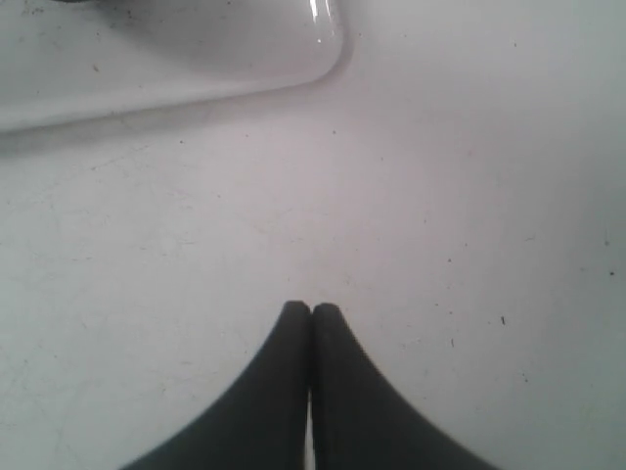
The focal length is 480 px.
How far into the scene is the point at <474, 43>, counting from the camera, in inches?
12.7in
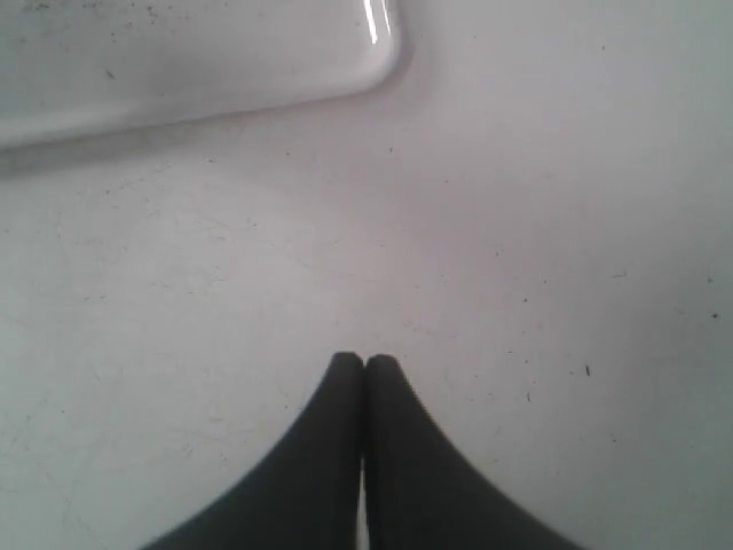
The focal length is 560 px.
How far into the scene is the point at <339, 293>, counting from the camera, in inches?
11.6in
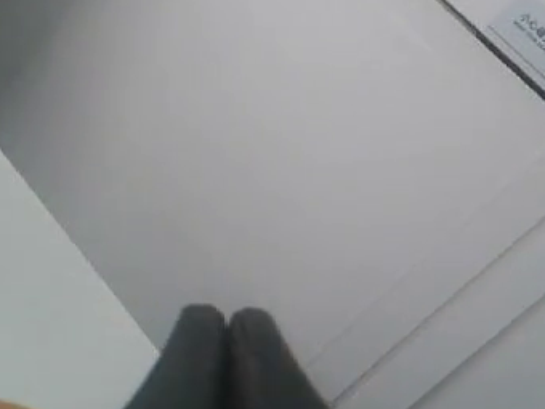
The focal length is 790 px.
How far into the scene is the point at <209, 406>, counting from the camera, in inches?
3.5in
